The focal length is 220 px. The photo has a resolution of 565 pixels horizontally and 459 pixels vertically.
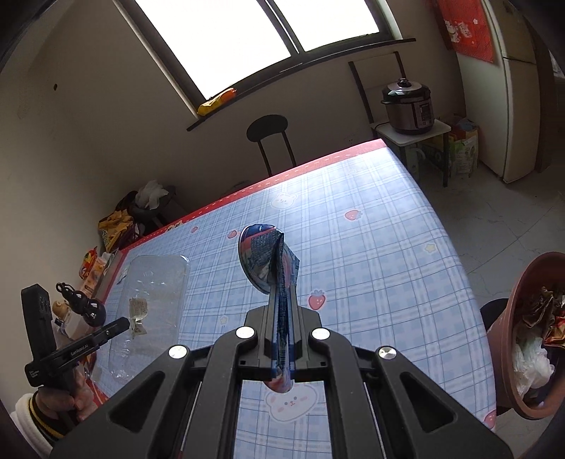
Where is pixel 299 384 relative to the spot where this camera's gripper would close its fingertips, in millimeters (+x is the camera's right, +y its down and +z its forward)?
(22, 144, 88)

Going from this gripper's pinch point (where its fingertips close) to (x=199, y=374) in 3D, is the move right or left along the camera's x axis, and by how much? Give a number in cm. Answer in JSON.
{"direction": "left", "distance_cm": 3.1}

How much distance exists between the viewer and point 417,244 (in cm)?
26.2

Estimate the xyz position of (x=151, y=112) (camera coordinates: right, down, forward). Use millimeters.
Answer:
(-812, -767, 1023)

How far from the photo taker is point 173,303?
226 millimetres

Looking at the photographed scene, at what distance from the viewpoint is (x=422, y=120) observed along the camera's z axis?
807 mm

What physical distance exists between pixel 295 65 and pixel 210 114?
0.597 m

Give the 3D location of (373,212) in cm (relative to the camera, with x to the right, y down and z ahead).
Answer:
(15.4, -3.8, 34.0)

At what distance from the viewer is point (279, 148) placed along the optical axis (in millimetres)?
1298

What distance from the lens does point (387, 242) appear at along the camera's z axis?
29.0 centimetres

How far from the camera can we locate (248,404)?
0.221 metres

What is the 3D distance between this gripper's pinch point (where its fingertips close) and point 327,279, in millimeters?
188

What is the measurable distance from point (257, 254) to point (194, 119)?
1.320 metres

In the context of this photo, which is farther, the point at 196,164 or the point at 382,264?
the point at 196,164

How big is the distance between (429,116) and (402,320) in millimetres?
1103

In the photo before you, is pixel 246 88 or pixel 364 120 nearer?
pixel 246 88

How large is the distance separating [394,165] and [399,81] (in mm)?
866

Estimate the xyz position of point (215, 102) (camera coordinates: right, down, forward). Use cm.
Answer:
(-37.7, -76.6, 104.6)

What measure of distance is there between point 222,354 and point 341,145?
147.6cm

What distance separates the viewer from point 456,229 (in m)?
0.914

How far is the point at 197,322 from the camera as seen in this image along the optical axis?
361 millimetres

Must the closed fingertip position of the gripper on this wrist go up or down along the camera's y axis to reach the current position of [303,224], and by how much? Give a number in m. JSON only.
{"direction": "up", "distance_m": 0.057}

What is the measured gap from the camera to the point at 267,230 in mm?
126

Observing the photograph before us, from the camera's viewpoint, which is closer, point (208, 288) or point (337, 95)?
point (208, 288)

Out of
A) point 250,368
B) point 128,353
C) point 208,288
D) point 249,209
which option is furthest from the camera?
point 249,209

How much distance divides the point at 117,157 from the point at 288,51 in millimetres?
1375

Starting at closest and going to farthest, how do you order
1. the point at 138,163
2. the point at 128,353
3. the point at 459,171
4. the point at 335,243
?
the point at 128,353 < the point at 335,243 < the point at 459,171 < the point at 138,163
